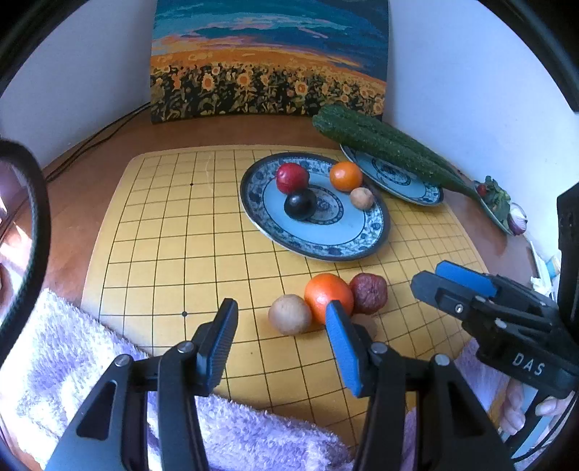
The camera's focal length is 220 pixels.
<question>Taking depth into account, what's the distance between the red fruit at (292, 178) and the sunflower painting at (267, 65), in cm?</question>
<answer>About 28.9 cm.</answer>
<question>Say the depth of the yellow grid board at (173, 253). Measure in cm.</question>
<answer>About 16.2 cm.</answer>
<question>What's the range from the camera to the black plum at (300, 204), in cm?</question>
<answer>About 18.1 cm.</answer>
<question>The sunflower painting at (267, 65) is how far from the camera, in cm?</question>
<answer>About 30.2 cm.</answer>
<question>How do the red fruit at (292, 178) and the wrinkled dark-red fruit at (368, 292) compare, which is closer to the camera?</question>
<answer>The wrinkled dark-red fruit.</answer>
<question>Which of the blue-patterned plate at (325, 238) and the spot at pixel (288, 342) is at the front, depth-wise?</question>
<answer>The spot at pixel (288, 342).</answer>
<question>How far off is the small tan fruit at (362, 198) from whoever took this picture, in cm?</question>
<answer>About 20.6 cm.</answer>
